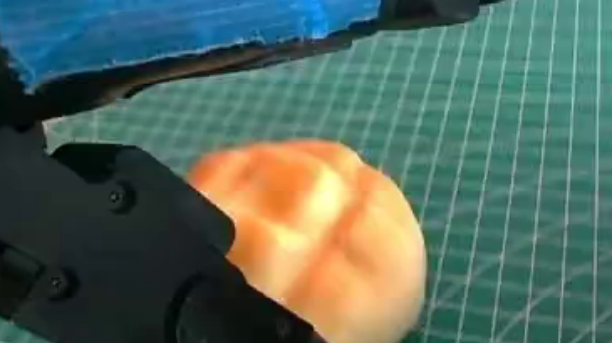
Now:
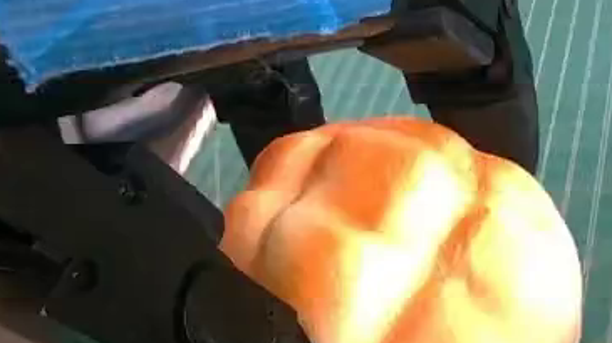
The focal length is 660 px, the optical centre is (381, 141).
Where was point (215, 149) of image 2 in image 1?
hidden
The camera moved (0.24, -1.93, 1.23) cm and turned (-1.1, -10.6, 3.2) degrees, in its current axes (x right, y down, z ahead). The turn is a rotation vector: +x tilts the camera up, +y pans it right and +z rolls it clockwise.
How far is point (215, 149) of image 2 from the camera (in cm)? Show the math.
In image 1: hidden, so can't triangulate
Depth by eye ≈ 28.0 cm
